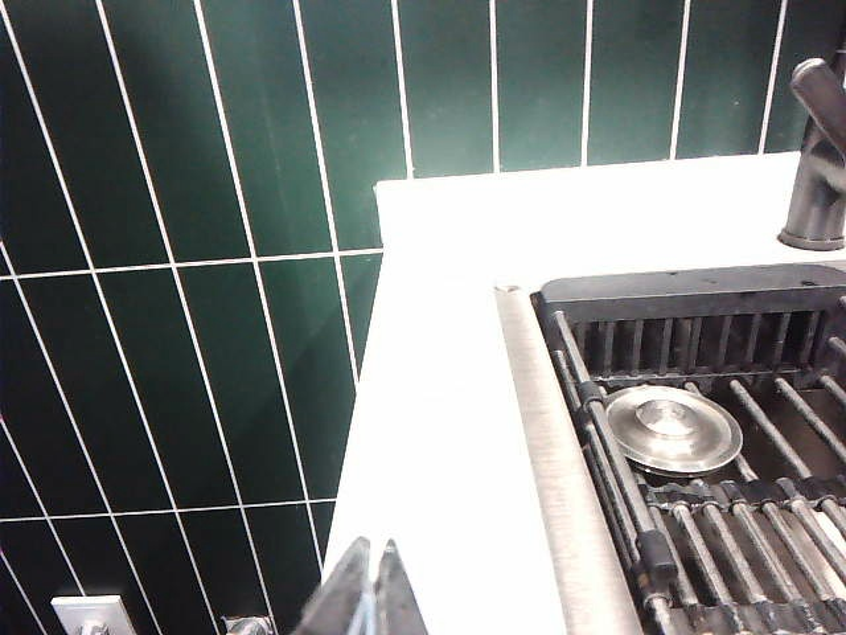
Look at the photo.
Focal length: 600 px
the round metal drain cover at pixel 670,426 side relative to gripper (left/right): right
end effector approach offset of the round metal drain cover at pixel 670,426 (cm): 23.0
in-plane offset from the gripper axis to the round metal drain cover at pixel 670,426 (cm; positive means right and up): (15.3, -15.9)
